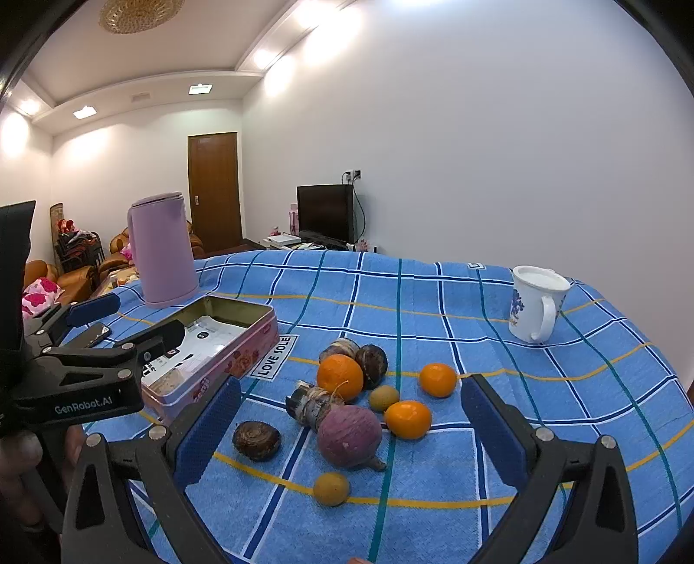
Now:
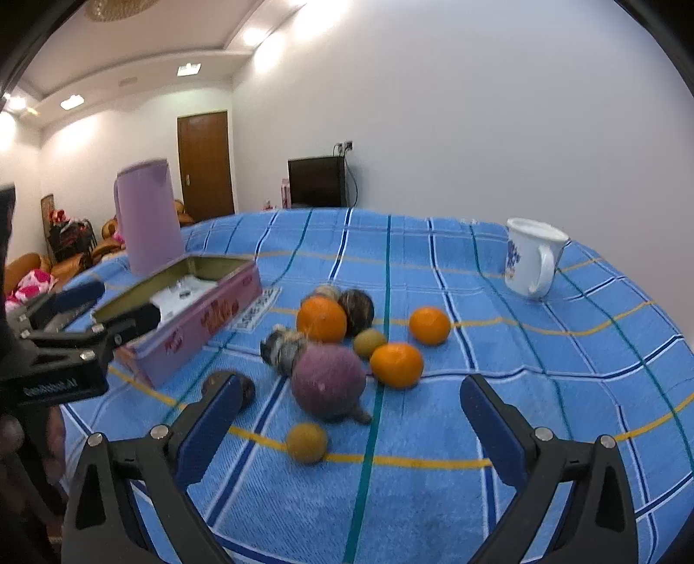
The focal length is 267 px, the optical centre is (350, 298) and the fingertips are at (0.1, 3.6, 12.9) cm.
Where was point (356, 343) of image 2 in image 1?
[371, 398]
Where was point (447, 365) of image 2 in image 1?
[452, 417]
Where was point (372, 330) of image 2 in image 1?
[386, 386]
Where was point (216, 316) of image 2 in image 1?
[238, 365]
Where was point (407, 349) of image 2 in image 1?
[417, 406]
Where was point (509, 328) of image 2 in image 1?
[510, 379]
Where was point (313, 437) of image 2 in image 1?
[338, 484]
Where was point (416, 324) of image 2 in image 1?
[425, 379]
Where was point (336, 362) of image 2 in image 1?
[358, 423]
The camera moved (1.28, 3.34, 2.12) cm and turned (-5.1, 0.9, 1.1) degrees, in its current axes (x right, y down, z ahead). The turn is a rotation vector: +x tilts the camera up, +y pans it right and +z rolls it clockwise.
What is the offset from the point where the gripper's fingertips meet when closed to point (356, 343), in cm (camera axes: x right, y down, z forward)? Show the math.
In image 1: (371, 398)
Lens distortion: too large to triangulate
Depth by eye ~ 22.5 cm
Right of the camera = (x - centre x) * depth / focal length = (356 - 350) * 22.5 / 267 = 0.5 cm
Down from the camera = (y - centre y) * depth / focal length = (343 - 298) * 22.5 / 267 = 3.8 cm
From the fingertips = (right, down, depth) - fingertips = (0.5, 3.8, 22.5) - (0.1, 3.6, 12.9) = (0.4, 0.2, 9.6) cm
Between the fingers? no
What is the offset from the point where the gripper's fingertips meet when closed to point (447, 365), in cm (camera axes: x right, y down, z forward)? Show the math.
In image 1: (452, 417)
Lens distortion: too large to triangulate
Depth by eye ~ 21.0 cm
Right of the camera ~ 8.3 cm
Down from the camera ~ 5.7 cm
From the fingertips = (right, down, depth) - fingertips = (8.3, 5.7, 21.0) - (0.1, 3.6, 12.9) = (8.2, 2.1, 8.1) cm
Between the fingers? no
